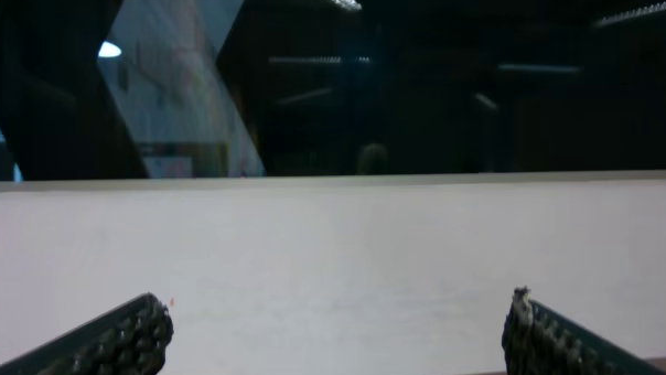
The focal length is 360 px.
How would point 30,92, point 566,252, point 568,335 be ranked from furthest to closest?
point 566,252 → point 30,92 → point 568,335

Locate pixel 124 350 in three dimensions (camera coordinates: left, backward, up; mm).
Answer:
(47, -80, -36)

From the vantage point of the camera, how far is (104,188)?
0.62 metres

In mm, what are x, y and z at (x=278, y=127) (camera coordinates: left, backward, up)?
(98, -650, 108)

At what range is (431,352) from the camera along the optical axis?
25.80 inches

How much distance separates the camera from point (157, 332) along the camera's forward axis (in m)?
0.09

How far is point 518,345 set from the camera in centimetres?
9.1

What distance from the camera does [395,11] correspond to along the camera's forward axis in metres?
0.66

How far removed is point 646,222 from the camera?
0.70 metres

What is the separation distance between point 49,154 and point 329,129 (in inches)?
19.03

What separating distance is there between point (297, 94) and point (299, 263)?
0.30m

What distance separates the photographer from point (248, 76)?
643 millimetres

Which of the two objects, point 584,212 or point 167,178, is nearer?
point 167,178

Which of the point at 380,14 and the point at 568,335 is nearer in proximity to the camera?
the point at 568,335

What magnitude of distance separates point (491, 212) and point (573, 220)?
17.4 cm

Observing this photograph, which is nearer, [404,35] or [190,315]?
[190,315]

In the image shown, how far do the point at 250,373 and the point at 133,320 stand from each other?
0.62 meters

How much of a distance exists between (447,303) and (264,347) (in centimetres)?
34.2

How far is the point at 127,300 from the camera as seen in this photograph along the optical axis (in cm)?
60.7

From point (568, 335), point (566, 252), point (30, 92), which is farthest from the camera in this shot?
point (566, 252)

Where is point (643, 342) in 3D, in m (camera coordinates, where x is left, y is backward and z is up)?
(-0.624, -0.695, -0.311)

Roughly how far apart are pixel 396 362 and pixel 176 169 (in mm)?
529

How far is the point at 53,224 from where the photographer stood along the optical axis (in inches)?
23.58
